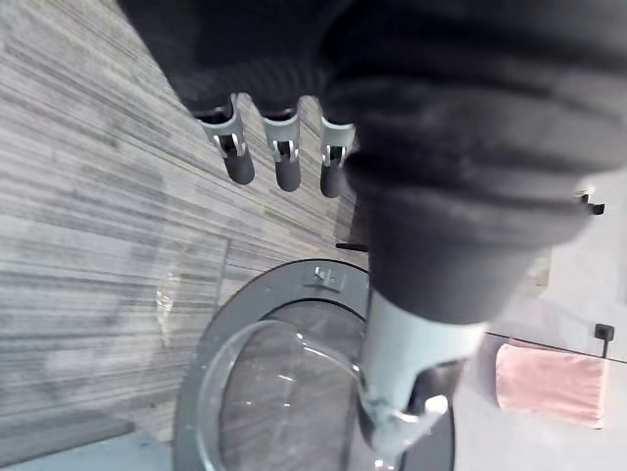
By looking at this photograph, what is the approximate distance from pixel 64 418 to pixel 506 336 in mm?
1399

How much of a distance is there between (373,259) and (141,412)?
0.777 metres

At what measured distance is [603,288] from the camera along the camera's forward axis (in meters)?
1.054

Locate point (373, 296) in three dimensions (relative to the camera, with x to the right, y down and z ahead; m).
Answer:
(0.013, 0.013, 0.072)

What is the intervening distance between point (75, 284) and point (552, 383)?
4.689 feet

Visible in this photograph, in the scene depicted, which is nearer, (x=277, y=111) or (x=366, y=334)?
(x=366, y=334)

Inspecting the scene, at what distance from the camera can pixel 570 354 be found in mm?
1027

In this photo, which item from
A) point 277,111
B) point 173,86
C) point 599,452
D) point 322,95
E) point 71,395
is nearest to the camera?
point 322,95

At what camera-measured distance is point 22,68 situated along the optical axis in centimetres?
42.4

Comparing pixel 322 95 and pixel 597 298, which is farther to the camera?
pixel 597 298

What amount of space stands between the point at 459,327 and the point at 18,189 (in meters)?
0.618

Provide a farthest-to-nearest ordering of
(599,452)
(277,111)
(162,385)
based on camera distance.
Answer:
(599,452)
(162,385)
(277,111)

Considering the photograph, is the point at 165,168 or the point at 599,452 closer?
the point at 165,168

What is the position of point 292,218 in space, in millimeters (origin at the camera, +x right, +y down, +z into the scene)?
(-88, -89, 974)

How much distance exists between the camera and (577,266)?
3.647 feet

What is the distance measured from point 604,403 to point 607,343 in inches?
7.96

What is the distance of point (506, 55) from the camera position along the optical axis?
0.127ft

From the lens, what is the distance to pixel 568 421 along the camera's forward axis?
103.0 centimetres

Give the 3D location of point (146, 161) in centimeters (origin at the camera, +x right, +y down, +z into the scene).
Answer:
(-33.8, -16.5, 58.3)

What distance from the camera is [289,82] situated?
2.64 inches

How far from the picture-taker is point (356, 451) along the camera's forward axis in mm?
256

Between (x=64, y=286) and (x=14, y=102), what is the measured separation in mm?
287

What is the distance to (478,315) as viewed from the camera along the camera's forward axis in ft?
0.209
